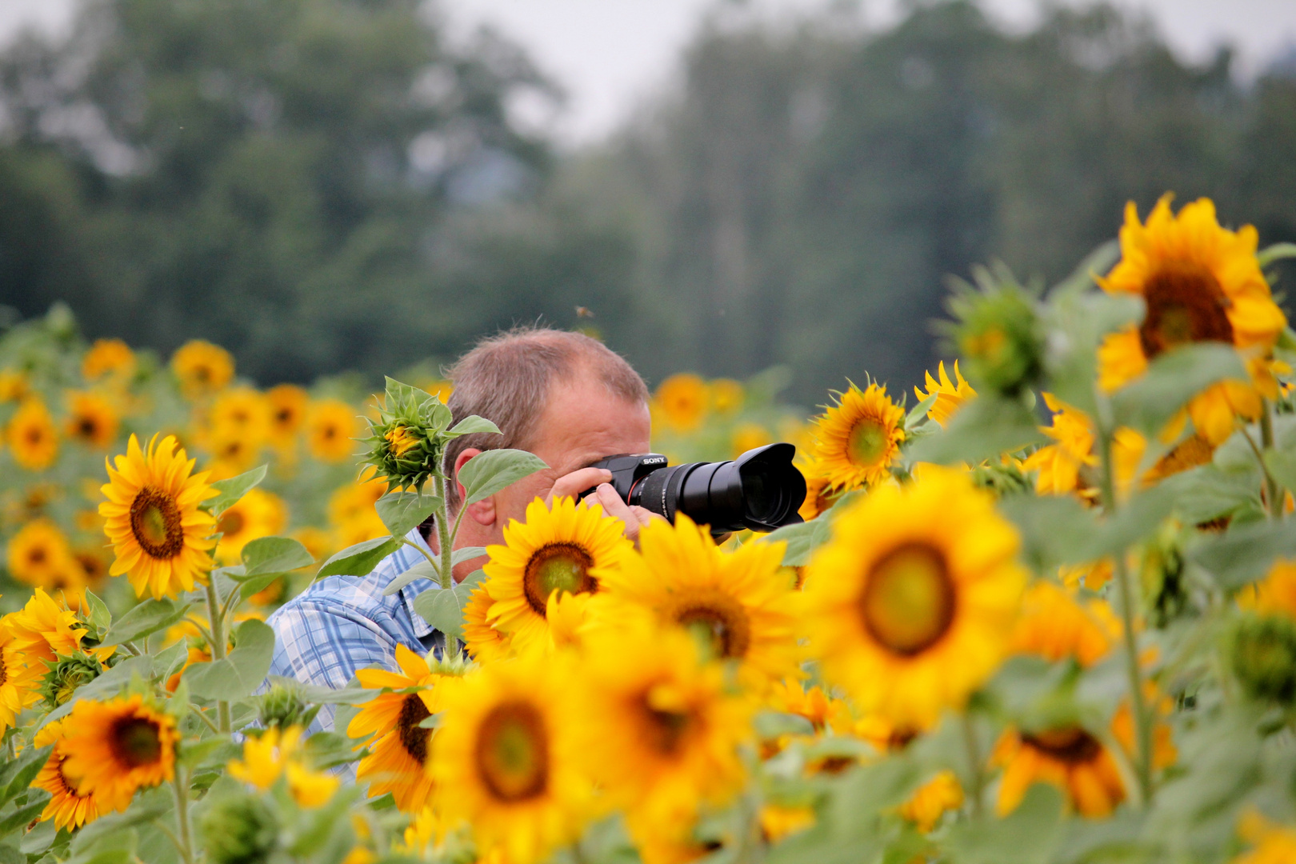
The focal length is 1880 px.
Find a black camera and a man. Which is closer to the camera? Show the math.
Black camera: pixel (714, 489), depth ≈ 178.1 cm
Man: pixel (534, 418), depth ≈ 213.3 cm
Depths: 178.1 < 213.3
Answer: black camera
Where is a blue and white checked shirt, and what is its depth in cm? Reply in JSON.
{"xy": [350, 627], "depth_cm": 200.8}
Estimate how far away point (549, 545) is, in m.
1.588
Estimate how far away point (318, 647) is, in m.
1.970
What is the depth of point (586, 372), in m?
2.198
